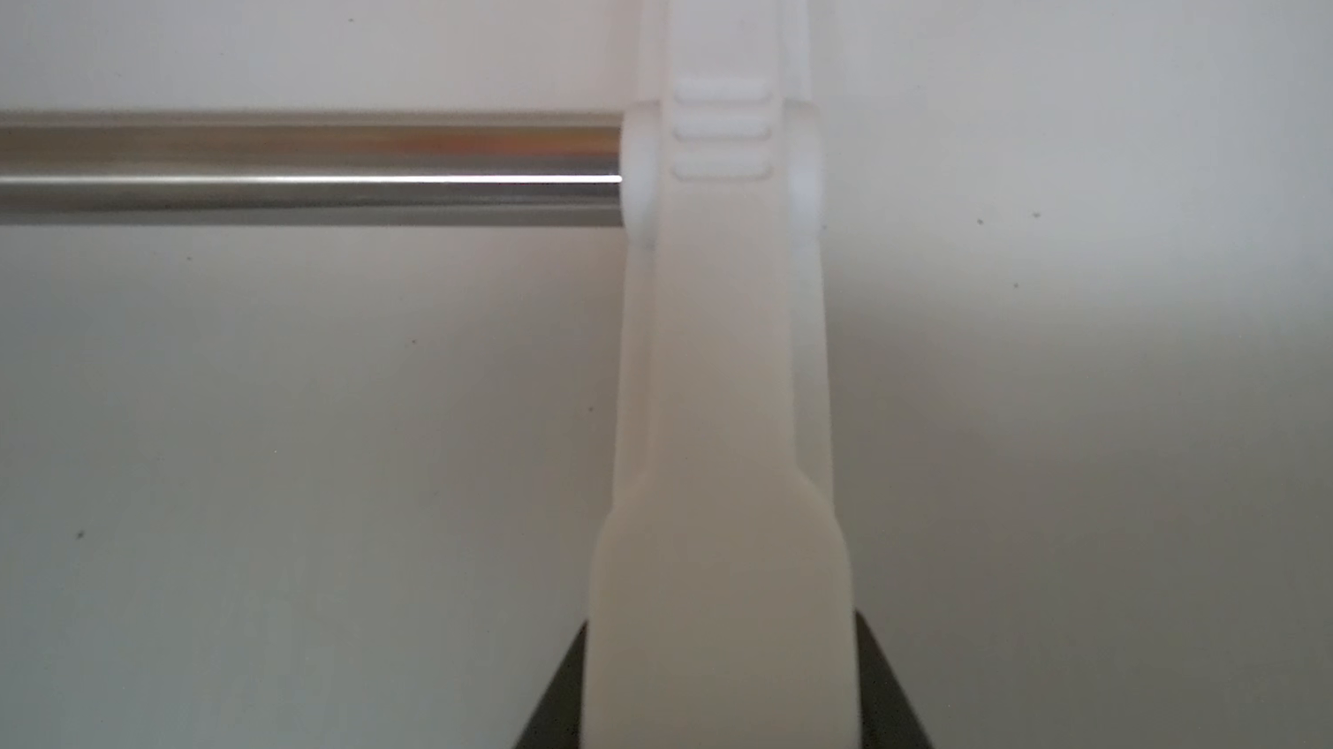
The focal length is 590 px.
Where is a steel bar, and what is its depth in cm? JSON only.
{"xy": [220, 171], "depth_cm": 13.0}
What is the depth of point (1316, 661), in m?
0.105
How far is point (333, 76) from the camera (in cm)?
13.8
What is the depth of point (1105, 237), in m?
0.127
